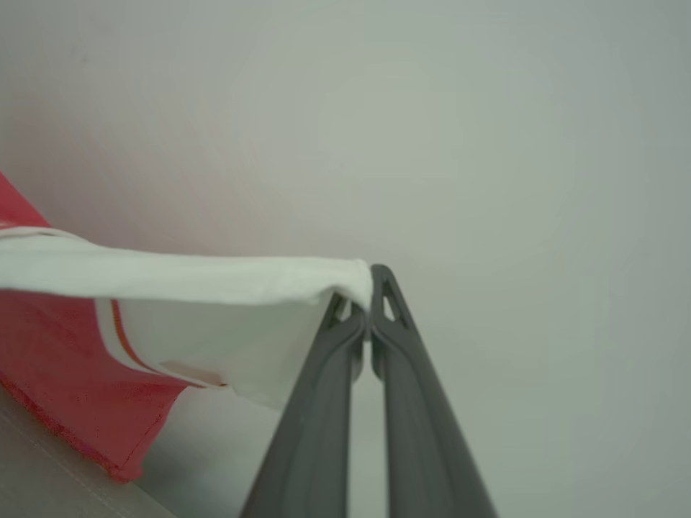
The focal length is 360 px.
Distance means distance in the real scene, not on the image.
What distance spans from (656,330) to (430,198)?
0.183m

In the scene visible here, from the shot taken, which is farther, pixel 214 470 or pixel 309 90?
pixel 214 470

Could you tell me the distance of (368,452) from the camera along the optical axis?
1.110 ft

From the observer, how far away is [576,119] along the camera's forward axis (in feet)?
0.647

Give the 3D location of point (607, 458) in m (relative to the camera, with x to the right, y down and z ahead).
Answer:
(0.217, 0.166, 0.274)

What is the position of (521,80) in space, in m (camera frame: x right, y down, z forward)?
(0.103, -0.105, 0.197)

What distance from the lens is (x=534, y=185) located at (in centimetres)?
21.6

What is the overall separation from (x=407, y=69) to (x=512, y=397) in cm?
25.5

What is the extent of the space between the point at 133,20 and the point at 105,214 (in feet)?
0.507

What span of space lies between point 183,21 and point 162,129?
0.246 feet

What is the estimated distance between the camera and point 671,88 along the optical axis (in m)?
0.179

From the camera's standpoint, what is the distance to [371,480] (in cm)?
35.3

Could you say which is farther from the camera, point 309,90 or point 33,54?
point 33,54

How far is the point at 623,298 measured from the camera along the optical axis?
0.227 meters

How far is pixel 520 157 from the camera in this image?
0.212 meters

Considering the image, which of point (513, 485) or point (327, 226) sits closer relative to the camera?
point (327, 226)

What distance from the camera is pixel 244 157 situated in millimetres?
257

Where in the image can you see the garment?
(47, 352)
